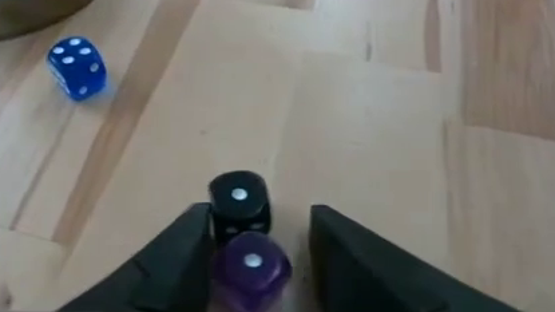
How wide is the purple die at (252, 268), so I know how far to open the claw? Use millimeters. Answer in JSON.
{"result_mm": 17}
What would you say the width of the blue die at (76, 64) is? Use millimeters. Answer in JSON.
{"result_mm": 14}
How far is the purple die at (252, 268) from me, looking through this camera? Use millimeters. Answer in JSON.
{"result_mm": 89}
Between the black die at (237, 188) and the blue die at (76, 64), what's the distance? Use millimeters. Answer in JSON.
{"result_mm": 62}
